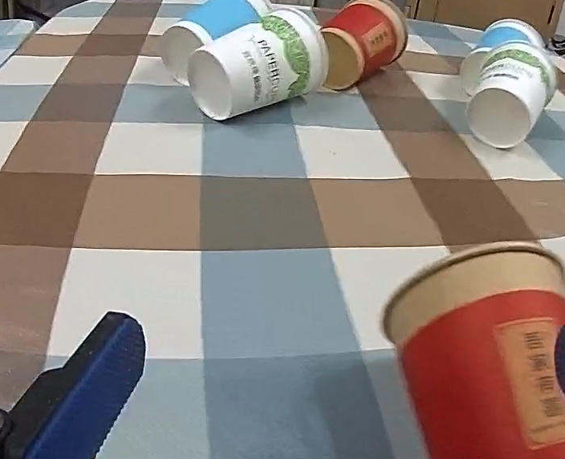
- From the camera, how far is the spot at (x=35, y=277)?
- Approx. 9.2 inches
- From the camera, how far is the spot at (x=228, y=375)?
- Approx. 8.1 inches
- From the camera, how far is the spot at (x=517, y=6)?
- Approx. 87.5 inches
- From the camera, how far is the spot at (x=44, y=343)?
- Approx. 8.0 inches
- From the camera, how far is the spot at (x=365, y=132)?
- Approx. 15.1 inches
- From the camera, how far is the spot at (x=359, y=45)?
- Approx. 16.3 inches
